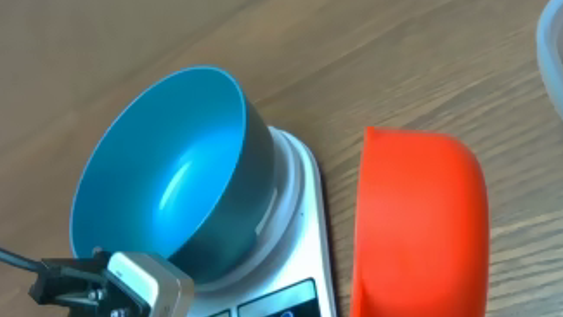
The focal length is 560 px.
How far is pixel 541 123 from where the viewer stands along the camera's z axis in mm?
353

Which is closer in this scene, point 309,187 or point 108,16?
point 309,187

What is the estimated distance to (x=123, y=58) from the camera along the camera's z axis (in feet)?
2.378

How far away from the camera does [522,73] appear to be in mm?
383

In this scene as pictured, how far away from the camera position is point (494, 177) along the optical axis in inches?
14.00

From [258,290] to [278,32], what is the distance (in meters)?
0.292

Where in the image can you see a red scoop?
(416, 252)

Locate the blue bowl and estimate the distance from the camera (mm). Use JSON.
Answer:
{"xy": [158, 174], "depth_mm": 484}

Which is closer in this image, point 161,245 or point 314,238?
point 314,238

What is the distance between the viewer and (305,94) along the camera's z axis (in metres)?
0.516

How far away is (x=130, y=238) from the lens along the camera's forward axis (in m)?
0.457

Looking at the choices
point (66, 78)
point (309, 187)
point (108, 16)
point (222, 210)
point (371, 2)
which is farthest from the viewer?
point (66, 78)

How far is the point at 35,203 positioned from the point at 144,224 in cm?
30.9

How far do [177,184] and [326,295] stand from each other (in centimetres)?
17.6

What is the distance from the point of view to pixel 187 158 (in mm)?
485

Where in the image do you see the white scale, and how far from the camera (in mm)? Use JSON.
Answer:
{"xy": [297, 279], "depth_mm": 386}

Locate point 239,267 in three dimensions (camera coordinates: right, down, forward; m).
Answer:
(-0.028, 0.077, 0.400)

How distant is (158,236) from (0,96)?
16.53 inches

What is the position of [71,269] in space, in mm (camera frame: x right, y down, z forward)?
(-99, 54, 283)

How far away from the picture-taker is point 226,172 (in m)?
0.462
